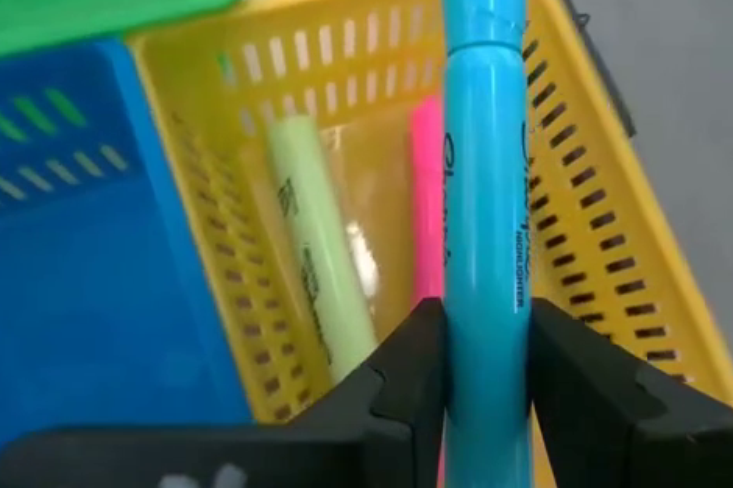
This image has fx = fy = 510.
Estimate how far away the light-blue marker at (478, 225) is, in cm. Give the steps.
True size ≈ 1.5 cm
Endpoints: (446, 226), (527, 225)
Apparent size = √((527 − 446)² + (226 − 225)²) = 81 px
Depth = focal length × true size / apparent size = 510 × 1.5 / 81 = 9.4 cm
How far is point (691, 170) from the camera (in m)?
1.217
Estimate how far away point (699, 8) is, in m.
1.338
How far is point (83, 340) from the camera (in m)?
0.150
